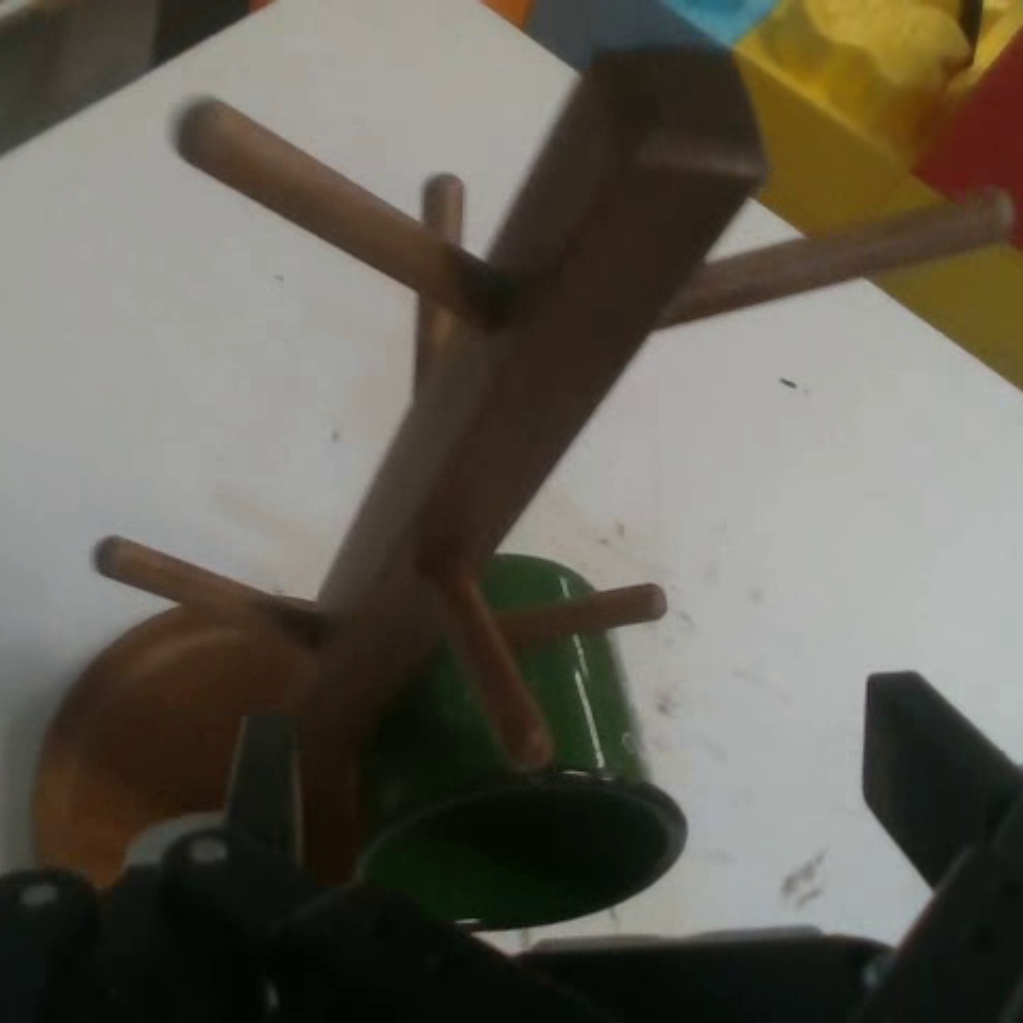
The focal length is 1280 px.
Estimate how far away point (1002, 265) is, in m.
0.903
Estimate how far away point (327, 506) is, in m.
0.520
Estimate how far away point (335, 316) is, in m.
0.572
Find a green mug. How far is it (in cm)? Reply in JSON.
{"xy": [495, 847], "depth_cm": 37.3}
